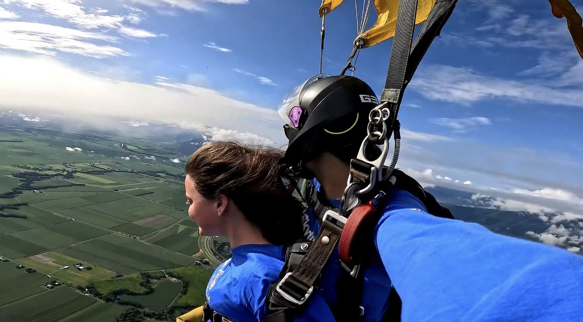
Seen from the camera, the black skydiving helmet lies at a depth of 94.7 cm.
Between the red harness strap @ [353, 231] and the spot at [354, 101], the one closer to the camera is the red harness strap @ [353, 231].
The actual distance between the spot at [405, 8] and the black skydiving helmet @ [326, 118] is close to 31.9 cm.
In terms of distance to the camera, between the spot at [270, 267] and the spot at [405, 8] the larger belongs to the spot at [270, 267].
As far as I can tell, the harness buckle @ [290, 296] is 78.1 cm from the camera.
The range from the camera to the spot at [366, 231] is 69.0 cm.
